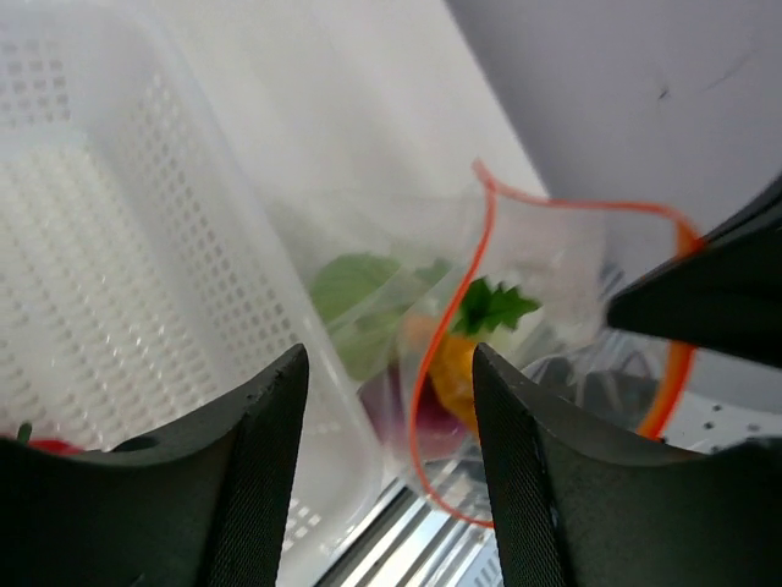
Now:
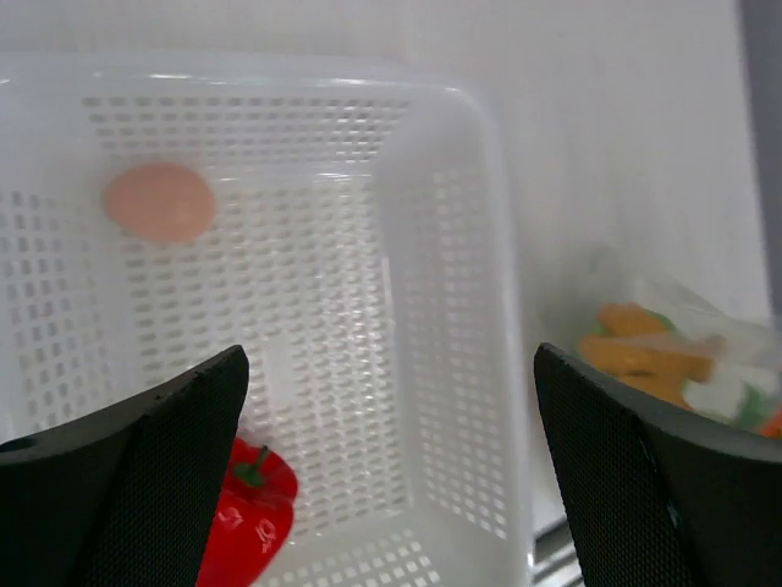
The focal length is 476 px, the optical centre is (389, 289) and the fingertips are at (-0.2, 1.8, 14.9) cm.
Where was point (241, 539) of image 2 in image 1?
out of view
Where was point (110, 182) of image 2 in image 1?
out of view
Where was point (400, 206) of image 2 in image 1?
[124, 154]
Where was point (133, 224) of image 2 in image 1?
out of view
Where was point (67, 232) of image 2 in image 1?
out of view
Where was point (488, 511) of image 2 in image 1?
[319, 416]
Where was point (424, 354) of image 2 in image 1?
[206, 294]
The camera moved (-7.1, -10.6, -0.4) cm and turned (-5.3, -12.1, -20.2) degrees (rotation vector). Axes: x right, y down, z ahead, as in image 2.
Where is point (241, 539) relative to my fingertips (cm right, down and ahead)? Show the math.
Same point in image 1: out of view, so can't triangulate
Estimated depth ≈ 26.1 cm
Right of the camera ≈ -8.2 cm
Down from the camera ≈ 14.0 cm
From the fingertips = (right, down, depth) − fingertips = (-8.2, 14.0, 26.1) − (-0.2, 1.8, 14.9) = (-8.0, 12.2, 11.2) cm
Would the fingertips close on that exact spot? no
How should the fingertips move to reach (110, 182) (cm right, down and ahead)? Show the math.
Same point in image 1: out of view, so can't triangulate
Estimated depth ≈ 28.1 cm
Right of the camera = (x − centre x) × depth / focal length = (110 − 389) × 28.1 / 476 = -16.5 cm
Down from the camera = (y − centre y) × depth / focal length = (182 − 289) × 28.1 / 476 = -6.3 cm
From the fingertips = (right, down, depth) − fingertips = (-16.5, -6.3, 28.1) − (-0.2, 1.8, 14.9) = (-16.3, -8.1, 13.2) cm
Would the fingertips close on that exact spot? no
